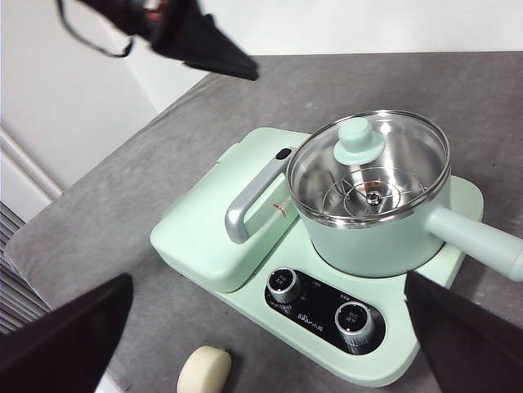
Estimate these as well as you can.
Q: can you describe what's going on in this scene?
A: a mint green cooking appliance sits on a dark grey surface, with a flat lidded section on one side and a pot with a glass lid on the other. there are two silver knobs on a black panel at the front, and a small cream-coloured rounded object lies nearby. a blurry black object hangs in from the top, and dark blurry shapes show at the lower edges.
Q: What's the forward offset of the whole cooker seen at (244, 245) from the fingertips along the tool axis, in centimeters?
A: About 26.8 centimetres along the axis.
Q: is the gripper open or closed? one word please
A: open
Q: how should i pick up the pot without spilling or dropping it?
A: grip it firmly by the long side handle and keep it level so the loose glass lid doesn't slide off.
